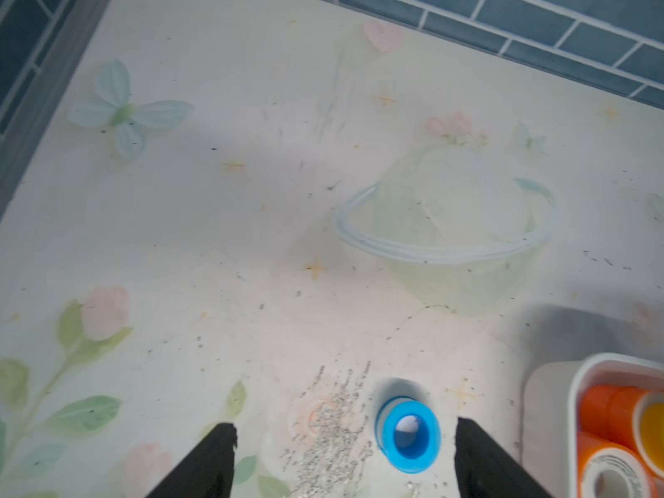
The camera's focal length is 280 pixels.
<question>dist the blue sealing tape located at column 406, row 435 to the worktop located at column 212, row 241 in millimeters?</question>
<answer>Roughly 256 mm</answer>
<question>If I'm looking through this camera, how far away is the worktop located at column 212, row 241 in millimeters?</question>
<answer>Roughly 285 mm</answer>
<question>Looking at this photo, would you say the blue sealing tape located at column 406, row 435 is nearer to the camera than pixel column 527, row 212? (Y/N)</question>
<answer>Y</answer>
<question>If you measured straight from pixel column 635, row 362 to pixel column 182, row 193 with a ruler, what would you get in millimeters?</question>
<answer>Roughly 442 mm</answer>
